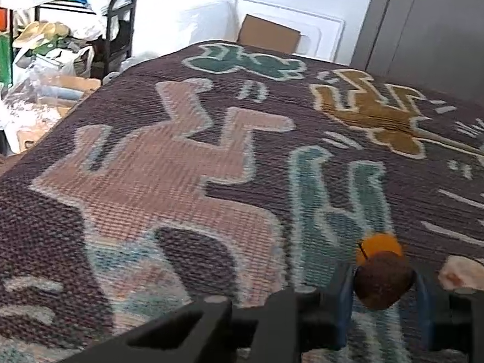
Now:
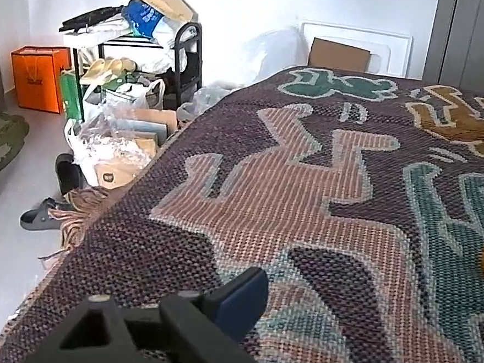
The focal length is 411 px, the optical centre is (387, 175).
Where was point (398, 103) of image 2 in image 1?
[303, 84]
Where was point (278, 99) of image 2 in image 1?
[180, 72]
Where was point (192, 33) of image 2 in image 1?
[126, 1]
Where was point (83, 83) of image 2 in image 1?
[16, 46]
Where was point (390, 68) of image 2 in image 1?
[319, 50]
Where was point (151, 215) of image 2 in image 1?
[31, 185]
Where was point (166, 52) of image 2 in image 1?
[98, 19]
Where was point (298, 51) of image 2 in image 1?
[229, 27]
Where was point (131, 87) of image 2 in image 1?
[61, 52]
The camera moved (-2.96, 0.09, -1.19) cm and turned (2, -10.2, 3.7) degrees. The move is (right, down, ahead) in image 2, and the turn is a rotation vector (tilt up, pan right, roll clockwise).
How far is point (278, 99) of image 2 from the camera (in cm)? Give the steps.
Same point in image 1: (180, 72)
Lens distortion: too large to triangulate
Depth ~ 39.1 cm
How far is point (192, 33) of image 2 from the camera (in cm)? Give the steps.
Same point in image 1: (126, 1)
Lens distortion: too large to triangulate
Depth ~ 154.5 cm
